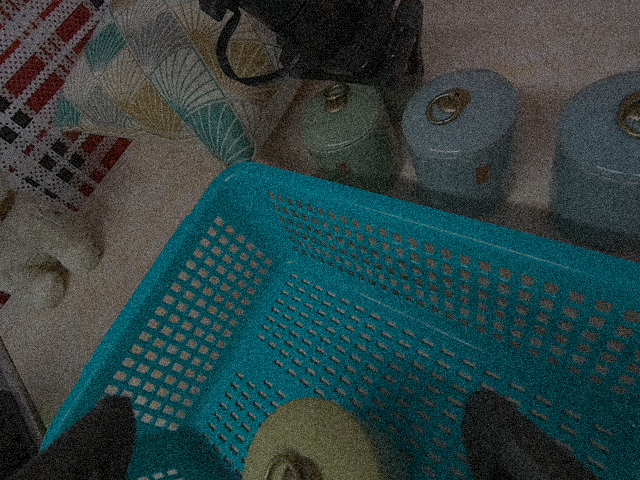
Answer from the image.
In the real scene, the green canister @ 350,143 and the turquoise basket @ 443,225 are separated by 12.1 centimetres, point to point.
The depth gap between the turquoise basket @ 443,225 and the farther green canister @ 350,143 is 9.0 centimetres.
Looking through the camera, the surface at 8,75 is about 51.1 centimetres away.
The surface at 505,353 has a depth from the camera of 26.1 centimetres.
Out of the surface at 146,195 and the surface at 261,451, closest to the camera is the surface at 261,451.
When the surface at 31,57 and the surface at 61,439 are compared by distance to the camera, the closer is the surface at 61,439.
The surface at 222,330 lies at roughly 33.3 centimetres from the camera.
